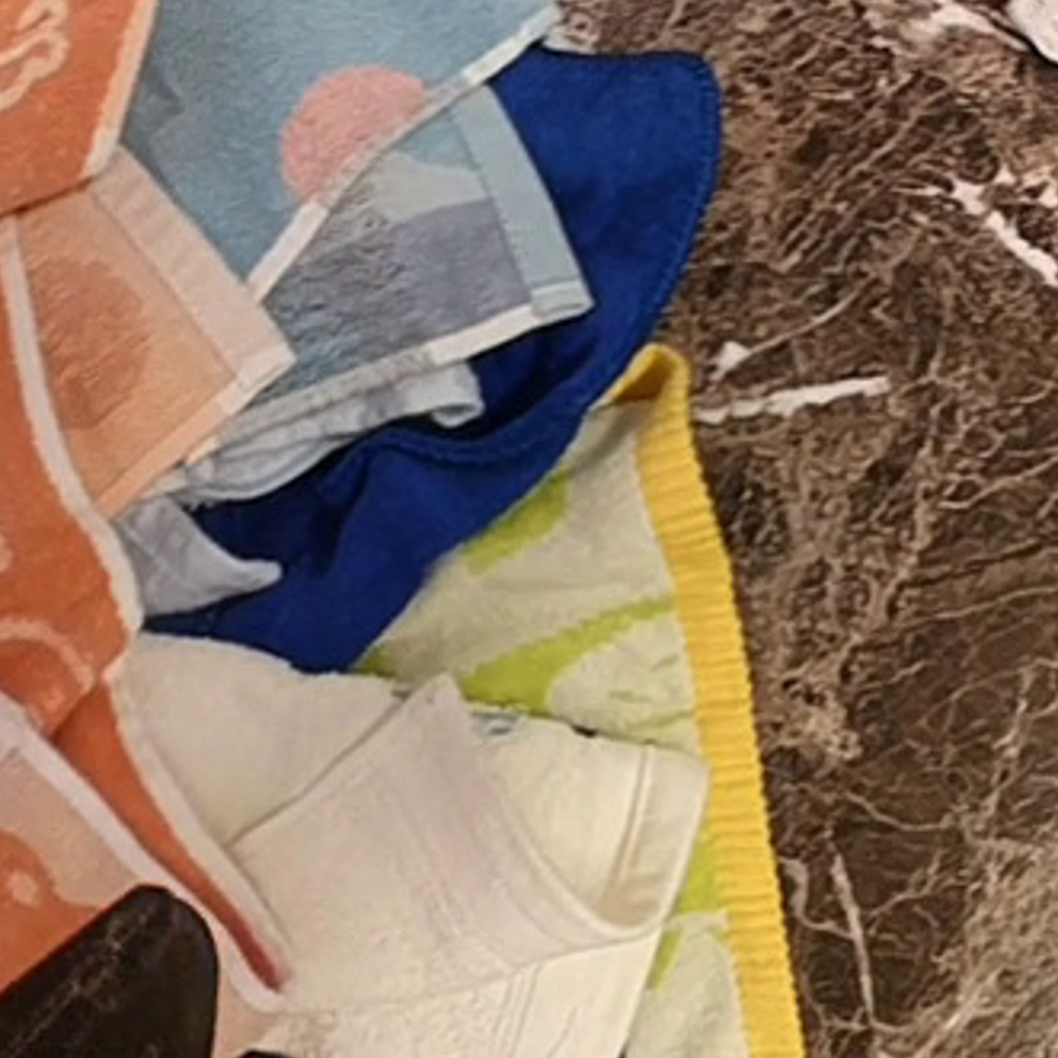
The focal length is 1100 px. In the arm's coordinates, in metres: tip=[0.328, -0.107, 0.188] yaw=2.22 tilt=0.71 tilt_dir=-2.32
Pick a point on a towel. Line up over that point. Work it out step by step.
Towel: pixel (615, 129)
Spot straight below the gripper: (764, 780)
Error right in the picture ≈ -0.032 m
Error up in the picture ≈ 0.173 m
Picture right, in the arm's axes = (cos(yaw), sin(yaw)) = (cos(2.22), sin(2.22)) = (-0.605, 0.797)
Picture up, in the arm's axes = (-sin(yaw), cos(yaw)) = (-0.797, -0.605)
Move = error right × picture right + error up × picture up = -0.032 × (-0.605, 0.797) + 0.173 × (-0.797, -0.605) = (-0.119, -0.130) m
Target = tip + move = (0.328, -0.107) + (-0.119, -0.130) = (0.209, -0.237) m
Length of the move = √((-0.119)² + (-0.130)²) = 0.176 m
Lined up to begin with (within 0.02 m)? 0.176 ≥ 0.02, so no
